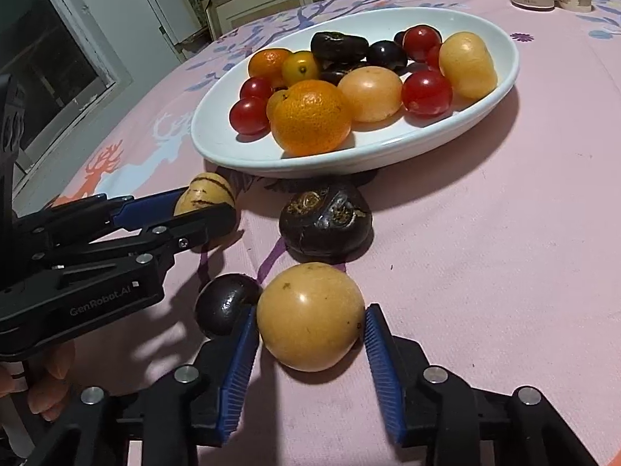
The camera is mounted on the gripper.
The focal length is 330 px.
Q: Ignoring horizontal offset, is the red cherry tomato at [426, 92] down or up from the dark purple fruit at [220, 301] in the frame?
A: Up
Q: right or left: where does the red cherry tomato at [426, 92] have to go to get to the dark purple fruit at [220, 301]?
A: Left
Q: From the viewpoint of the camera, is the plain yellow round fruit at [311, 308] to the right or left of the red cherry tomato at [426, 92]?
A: Left
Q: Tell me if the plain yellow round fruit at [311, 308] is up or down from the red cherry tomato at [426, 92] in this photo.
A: Down
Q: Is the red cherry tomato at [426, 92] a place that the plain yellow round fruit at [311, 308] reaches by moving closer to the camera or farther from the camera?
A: Farther
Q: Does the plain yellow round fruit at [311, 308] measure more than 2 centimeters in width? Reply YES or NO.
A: YES
